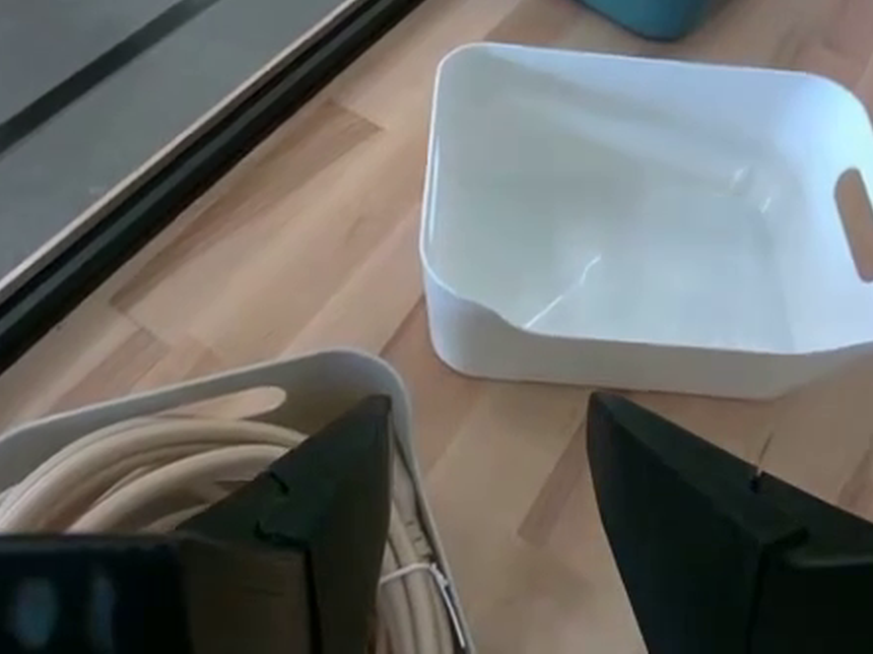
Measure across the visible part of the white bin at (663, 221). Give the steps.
True size ~ 15.2 cm
Opposite edges: (668, 390), (693, 64)
Size in the image = sqrt((693 - 668)**2 + (390 - 64)**2) = 327 px
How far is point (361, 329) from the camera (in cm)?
30.7
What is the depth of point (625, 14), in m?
0.415
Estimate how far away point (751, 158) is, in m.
0.329
